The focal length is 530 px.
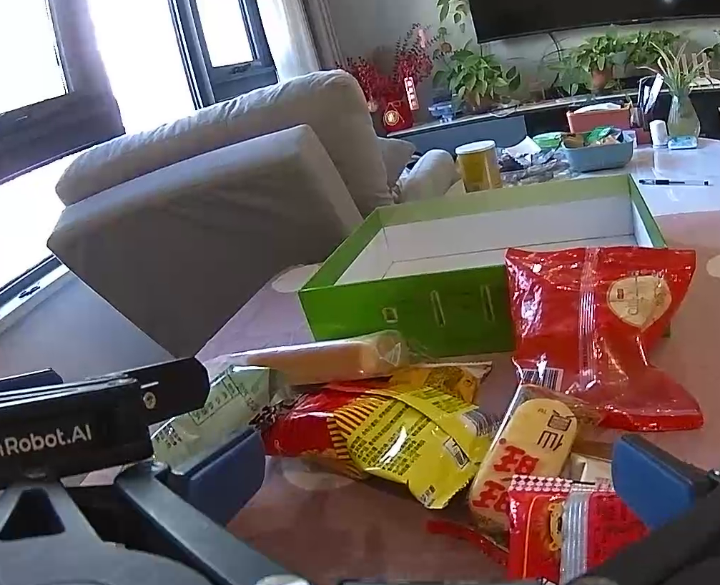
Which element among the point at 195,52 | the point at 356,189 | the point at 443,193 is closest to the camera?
the point at 356,189

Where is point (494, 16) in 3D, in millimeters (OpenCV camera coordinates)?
(606, -1342, 2269)

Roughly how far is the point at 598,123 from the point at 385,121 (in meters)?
1.430

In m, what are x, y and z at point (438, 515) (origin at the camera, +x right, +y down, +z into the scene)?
(0.038, 0.114, 0.252)

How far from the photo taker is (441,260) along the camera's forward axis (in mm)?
562

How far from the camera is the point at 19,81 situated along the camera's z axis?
115.7 centimetres

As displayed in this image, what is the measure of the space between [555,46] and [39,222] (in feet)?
7.523

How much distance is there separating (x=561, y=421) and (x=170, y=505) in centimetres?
21.0

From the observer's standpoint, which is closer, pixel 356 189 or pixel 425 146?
pixel 356 189

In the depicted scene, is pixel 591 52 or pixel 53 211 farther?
pixel 591 52

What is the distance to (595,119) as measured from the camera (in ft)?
4.000

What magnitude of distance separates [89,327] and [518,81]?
2099 mm

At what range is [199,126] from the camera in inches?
29.85

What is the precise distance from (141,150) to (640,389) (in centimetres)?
77.9

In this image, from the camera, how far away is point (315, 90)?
723mm

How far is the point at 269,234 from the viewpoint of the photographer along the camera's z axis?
0.752 meters

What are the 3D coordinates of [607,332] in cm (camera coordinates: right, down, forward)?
(13.2, 2.1, 26.2)

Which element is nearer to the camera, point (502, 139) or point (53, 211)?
point (53, 211)

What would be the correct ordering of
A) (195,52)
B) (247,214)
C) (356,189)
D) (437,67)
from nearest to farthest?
1. (247,214)
2. (356,189)
3. (195,52)
4. (437,67)

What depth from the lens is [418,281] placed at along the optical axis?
37.1 cm

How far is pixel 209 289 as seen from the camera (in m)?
0.875

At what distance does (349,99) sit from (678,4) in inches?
87.87

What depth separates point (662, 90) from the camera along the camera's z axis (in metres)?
1.151
